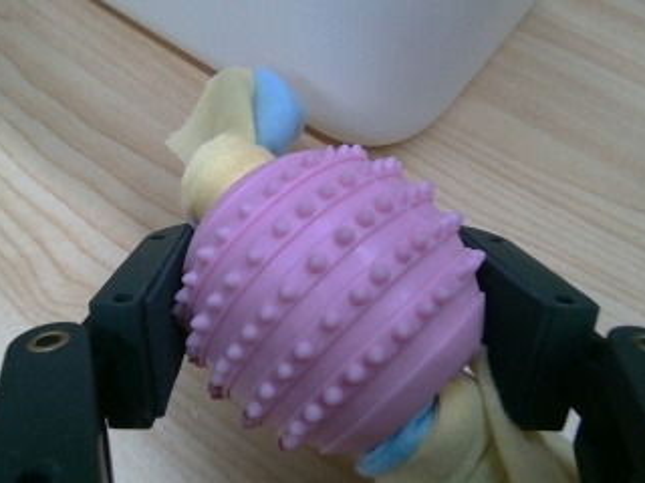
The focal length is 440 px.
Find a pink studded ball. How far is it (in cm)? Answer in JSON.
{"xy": [331, 298], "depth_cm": 6.2}
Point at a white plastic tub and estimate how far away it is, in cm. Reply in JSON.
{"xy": [375, 59], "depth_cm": 12.2}
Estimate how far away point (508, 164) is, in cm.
17.2
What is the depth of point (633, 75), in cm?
19.6
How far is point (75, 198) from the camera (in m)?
0.16
